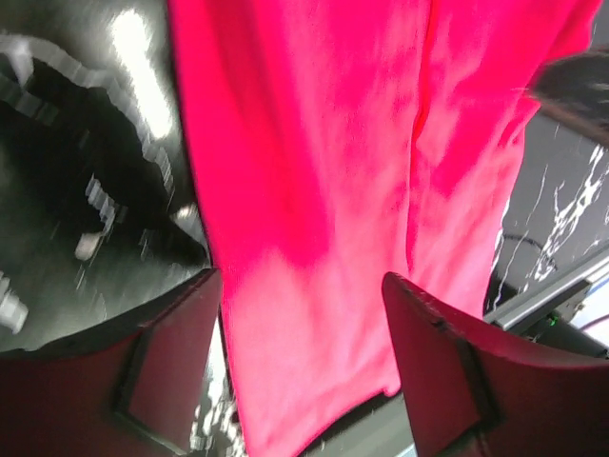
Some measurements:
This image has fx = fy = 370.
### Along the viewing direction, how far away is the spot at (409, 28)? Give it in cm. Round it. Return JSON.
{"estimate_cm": 15}

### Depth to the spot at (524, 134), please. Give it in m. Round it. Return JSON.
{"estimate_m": 0.23}

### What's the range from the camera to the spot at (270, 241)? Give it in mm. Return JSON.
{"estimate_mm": 161}

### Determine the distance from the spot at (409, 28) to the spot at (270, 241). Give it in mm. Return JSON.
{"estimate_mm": 104}

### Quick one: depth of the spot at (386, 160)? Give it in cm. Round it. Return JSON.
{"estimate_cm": 17}

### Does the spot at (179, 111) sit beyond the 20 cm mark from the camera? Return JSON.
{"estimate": false}

